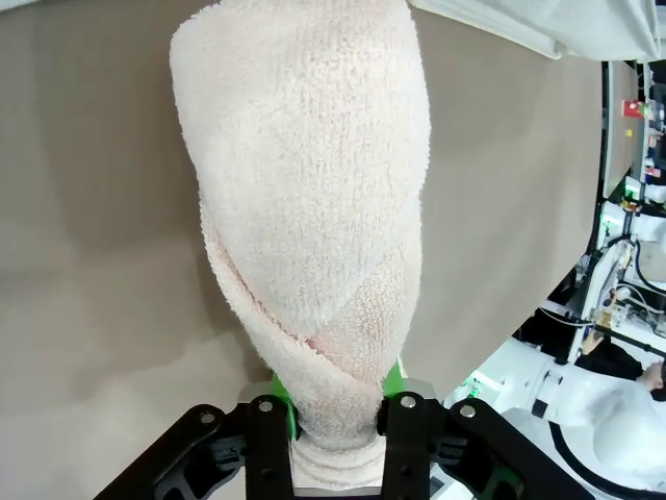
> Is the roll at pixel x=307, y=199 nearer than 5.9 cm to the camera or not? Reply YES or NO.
NO.
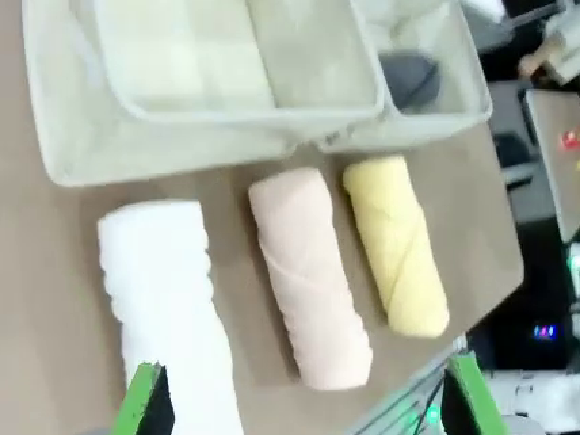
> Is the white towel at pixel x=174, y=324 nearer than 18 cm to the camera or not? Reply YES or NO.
NO.
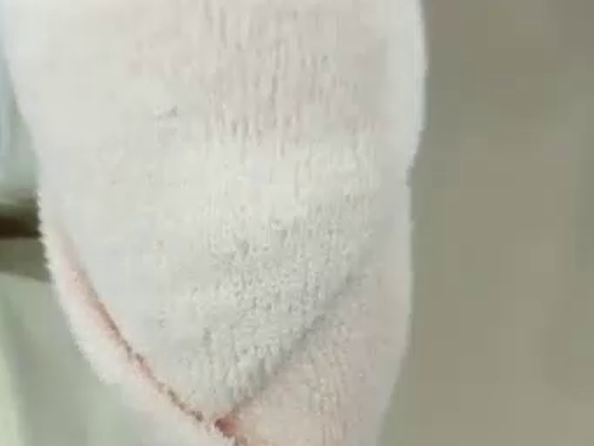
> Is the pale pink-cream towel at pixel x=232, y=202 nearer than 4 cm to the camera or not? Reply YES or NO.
NO.
